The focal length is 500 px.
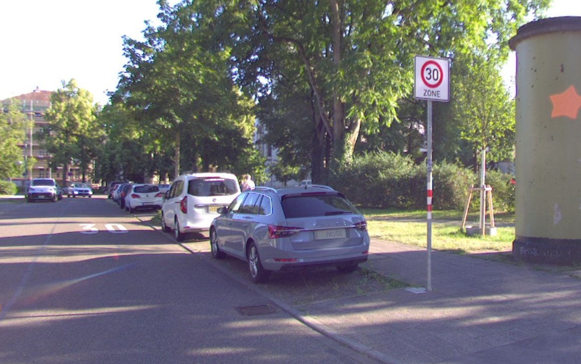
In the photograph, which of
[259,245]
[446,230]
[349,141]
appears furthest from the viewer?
[349,141]

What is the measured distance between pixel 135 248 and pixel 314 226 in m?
6.60

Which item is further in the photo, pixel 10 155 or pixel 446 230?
pixel 10 155

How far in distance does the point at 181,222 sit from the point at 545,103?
9106mm

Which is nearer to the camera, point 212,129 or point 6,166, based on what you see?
point 212,129

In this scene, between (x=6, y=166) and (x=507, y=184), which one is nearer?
(x=507, y=184)

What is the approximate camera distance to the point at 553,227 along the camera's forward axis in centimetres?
834

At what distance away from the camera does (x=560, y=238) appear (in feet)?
27.2

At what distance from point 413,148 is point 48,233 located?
46500mm

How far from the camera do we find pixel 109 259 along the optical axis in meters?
10.4

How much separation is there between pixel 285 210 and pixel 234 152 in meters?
34.0

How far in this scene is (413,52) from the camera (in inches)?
261

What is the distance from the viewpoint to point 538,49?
8524mm

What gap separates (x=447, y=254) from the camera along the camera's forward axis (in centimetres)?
959

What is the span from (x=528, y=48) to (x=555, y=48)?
52 centimetres

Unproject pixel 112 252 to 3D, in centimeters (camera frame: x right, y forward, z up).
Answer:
(-389, 1151, -151)

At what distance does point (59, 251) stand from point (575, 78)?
11.0m

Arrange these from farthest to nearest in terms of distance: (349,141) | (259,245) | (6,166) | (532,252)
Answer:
(6,166) → (349,141) → (532,252) → (259,245)

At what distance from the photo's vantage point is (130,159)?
78.5 metres

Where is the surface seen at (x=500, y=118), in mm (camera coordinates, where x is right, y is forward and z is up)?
(5768, 13373, 1690)

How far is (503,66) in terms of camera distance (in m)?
13.1

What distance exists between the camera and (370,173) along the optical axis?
2404 centimetres

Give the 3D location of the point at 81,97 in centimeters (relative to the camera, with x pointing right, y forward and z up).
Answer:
(-3178, 8003, 1263)
